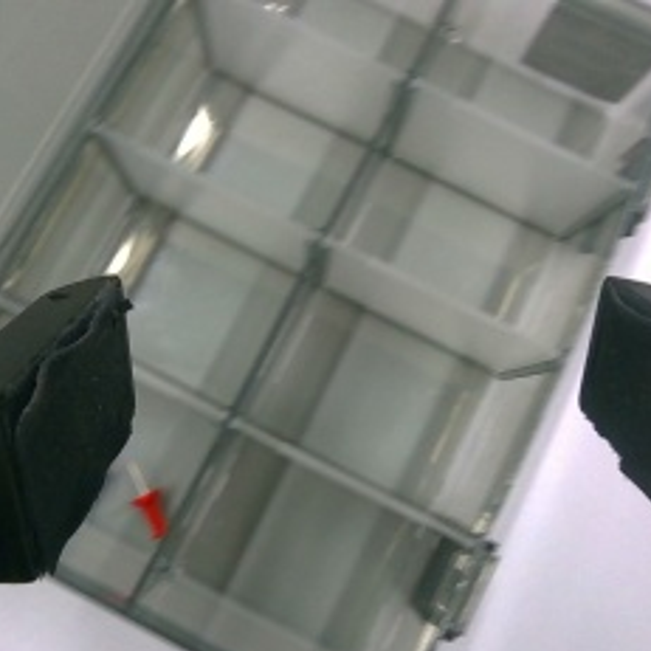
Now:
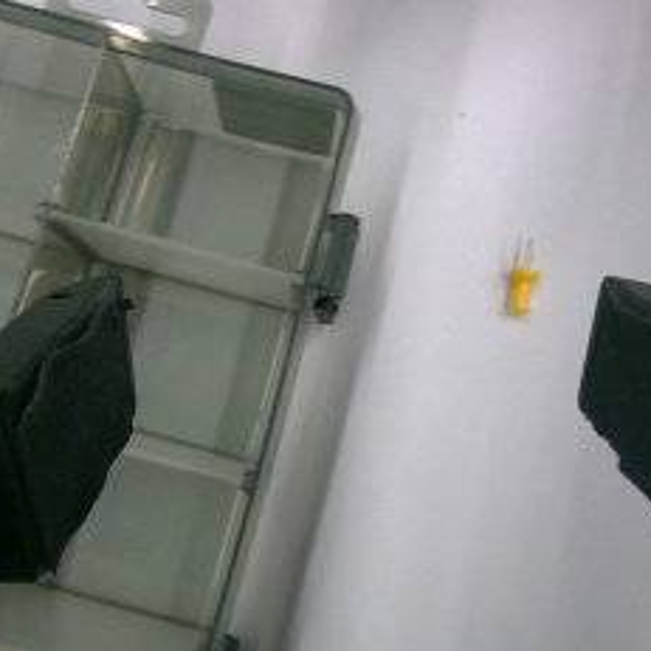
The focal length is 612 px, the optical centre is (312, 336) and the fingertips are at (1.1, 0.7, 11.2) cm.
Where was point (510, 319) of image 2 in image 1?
out of view
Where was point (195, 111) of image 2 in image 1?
[506, 30]
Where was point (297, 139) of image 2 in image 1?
[595, 79]
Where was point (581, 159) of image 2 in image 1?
out of view
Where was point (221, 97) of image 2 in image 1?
[550, 20]
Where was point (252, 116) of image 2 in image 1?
[566, 47]
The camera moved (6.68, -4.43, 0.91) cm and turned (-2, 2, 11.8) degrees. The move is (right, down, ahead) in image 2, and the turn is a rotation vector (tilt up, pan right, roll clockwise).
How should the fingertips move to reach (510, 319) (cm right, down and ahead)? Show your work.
Same point in image 1: out of view, so can't triangulate
Depth by eye ≈ 18.7 cm
Right of the camera = (x - centre x) * depth / focal length = (510 - 312) * 18.7 / 612 = 6.0 cm
Down from the camera = (y - centre y) * depth / focal length = (319 - 336) * 18.7 / 612 = -0.5 cm
From the fingertips = (right, down, depth) - fingertips = (6.0, -0.5, 18.7) - (1.1, 0.7, 11.2) = (4.9, -1.2, 7.5) cm
Between the fingers? no
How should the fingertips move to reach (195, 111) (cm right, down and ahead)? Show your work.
Same point in image 1: (506, 30)
Lens distortion: small
Without the rotation = (506, 30) rotated by (2, -2, -11.8) degrees = (417, -26)
Shift in x = 417 - 195 = 222 px
Pixels from centre = 417 - 312 = 105 px
Depth = (focal length * move right - pixels from centre * move ahead) / shift = (612 * 6.68 - 105 * 0.91) / 222 = (4088.16 - 95.55) / 222 = 3992.61 / 222 = 18.0 cm
Right of the camera = (x - centre x) * depth / focal length = (195 - 312) * 18.0 / 612 = -3.4 cm
Down from the camera = (y - centre y) * depth / focal length = (111 - 336) * 18.0 / 612 = -6.6 cm
From the fingertips = (right, down, depth) - fingertips = (-3.4, -6.6, 18.0) - (1.1, 0.7, 11.2) = (-4.5, -7.3, 6.8) cm
Between the fingers? no
